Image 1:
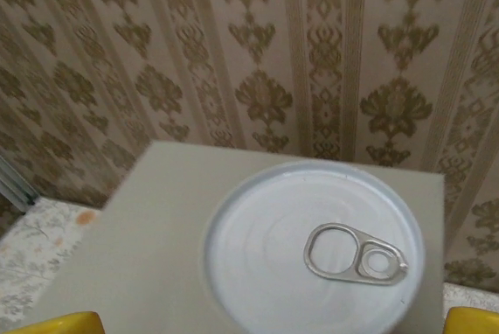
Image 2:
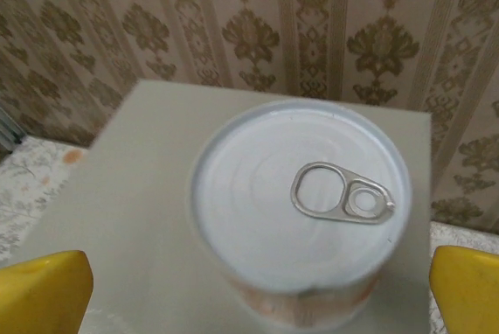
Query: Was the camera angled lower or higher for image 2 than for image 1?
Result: lower
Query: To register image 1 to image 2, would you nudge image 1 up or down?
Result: up
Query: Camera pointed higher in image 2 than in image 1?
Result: no
